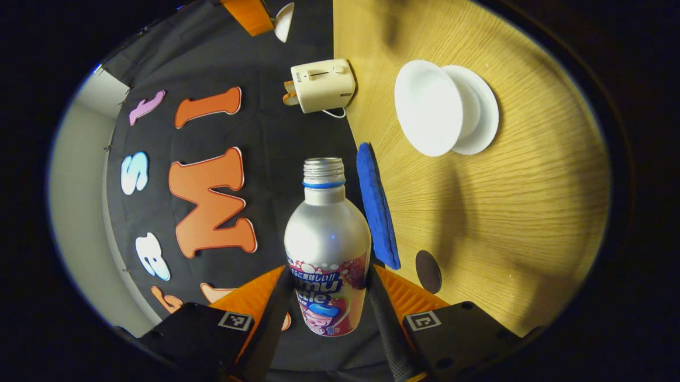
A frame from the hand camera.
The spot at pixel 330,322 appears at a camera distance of 0.111 meters.
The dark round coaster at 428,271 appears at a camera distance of 0.251 meters.
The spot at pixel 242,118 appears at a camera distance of 0.539 meters.
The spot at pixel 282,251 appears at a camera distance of 0.519 meters.
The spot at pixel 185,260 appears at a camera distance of 0.444 meters.
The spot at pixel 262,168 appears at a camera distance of 0.561 meters.
